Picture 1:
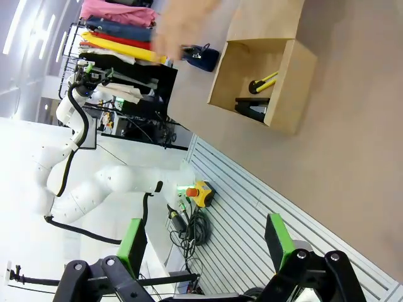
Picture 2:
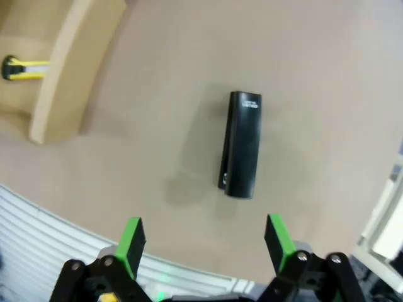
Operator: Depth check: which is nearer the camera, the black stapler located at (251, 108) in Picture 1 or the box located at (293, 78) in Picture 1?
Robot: The box.
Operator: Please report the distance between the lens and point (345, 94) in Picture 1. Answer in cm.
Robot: About 35.8 cm.
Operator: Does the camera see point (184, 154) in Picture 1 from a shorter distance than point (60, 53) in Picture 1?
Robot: Yes
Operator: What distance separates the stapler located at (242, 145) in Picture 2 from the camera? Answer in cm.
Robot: Around 23.1 cm.
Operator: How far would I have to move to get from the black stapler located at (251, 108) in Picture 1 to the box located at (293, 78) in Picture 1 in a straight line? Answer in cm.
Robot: It comes to 16.2 cm.
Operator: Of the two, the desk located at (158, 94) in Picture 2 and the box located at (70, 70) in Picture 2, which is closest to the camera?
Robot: Closer: the box
